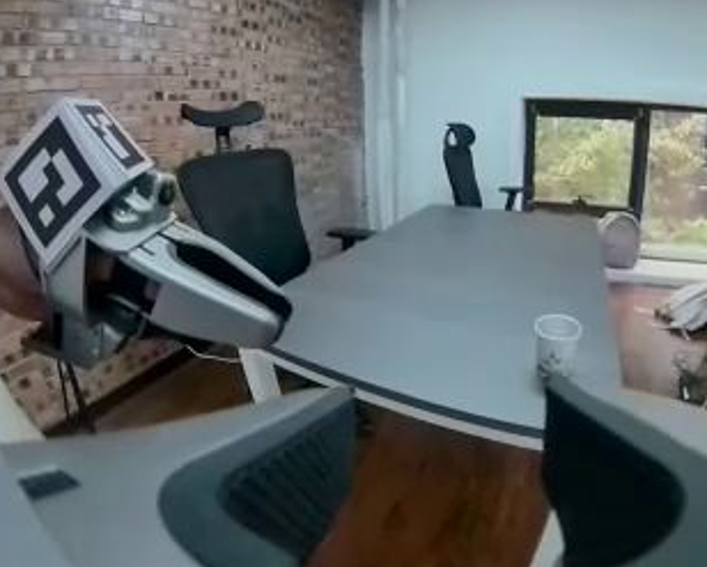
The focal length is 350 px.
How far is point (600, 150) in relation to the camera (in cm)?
193.3

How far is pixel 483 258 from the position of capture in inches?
38.13

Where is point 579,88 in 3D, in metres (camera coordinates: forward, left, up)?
(1.722, -1.461, 1.278)

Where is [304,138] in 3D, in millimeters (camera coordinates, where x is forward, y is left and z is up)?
(2230, 361, 943)

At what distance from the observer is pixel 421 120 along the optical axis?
7.972ft

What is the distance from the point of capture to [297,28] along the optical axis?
1901 mm

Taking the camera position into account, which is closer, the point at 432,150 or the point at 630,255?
the point at 630,255

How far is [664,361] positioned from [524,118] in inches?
71.11

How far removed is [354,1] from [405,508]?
10.252 ft

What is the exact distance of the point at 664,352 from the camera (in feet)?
4.380

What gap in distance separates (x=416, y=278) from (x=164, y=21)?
5.319ft

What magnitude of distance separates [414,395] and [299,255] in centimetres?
105.3

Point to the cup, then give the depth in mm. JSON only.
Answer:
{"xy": [561, 343], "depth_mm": 447}

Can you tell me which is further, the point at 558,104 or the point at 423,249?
the point at 558,104

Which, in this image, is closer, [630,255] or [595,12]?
[595,12]

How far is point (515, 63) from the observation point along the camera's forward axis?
187.7cm

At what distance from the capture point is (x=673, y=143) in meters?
1.615

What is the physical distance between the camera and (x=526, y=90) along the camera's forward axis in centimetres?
191.9
